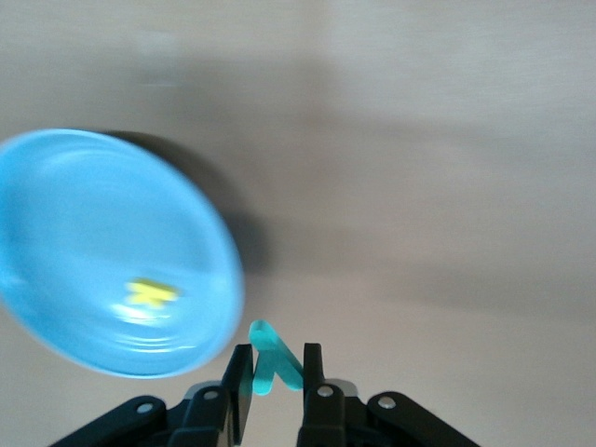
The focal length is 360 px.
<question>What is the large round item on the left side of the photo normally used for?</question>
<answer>It is normally used for holding or serving food.</answer>
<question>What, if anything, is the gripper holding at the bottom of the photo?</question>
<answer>The gripper is holding a small teal piece with a forked shape.</answer>
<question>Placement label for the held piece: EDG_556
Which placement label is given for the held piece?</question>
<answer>EDG_556</answer>
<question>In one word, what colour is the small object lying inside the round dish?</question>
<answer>Yellow.</answer>
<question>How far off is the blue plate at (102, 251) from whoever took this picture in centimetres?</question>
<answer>approximately 27.0 cm</answer>
